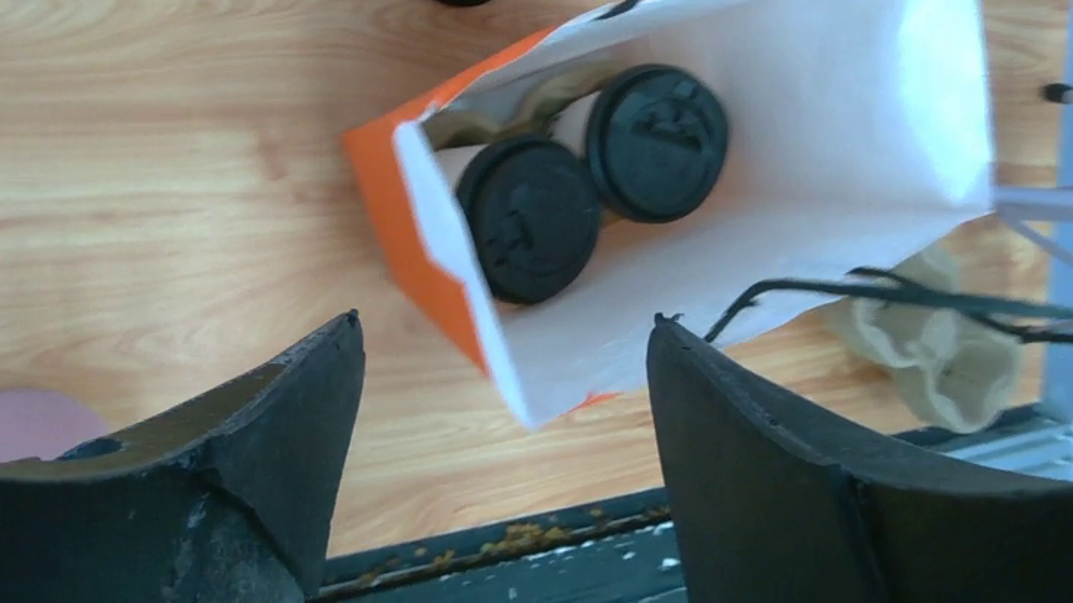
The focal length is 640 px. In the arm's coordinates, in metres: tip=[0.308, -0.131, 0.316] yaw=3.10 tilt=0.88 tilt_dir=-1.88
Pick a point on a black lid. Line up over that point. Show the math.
Black lid: pixel (528, 197)
Where the gripper would land: (452, 300)
Offset right in the picture ≈ 0.066 m
Offset up in the picture ≈ 0.037 m
Picture right, in the arm's axes = (cos(yaw), sin(yaw)) = (cos(3.10), sin(3.10)) = (-0.999, 0.042)
Picture up, in the arm's axes = (-sin(yaw), cos(yaw)) = (-0.042, -0.999)
Move = offset right × picture right + offset up × picture up = 0.066 × (-0.999, 0.042) + 0.037 × (-0.042, -0.999) = (-0.067, -0.034) m
New position = tip + move = (0.308, -0.131) + (-0.067, -0.034) = (0.241, -0.165) m
Distance to move = √((-0.067)² + (-0.034)²) = 0.075 m
Already lined up (within 0.02 m)? 0.075 ≥ 0.02, so no
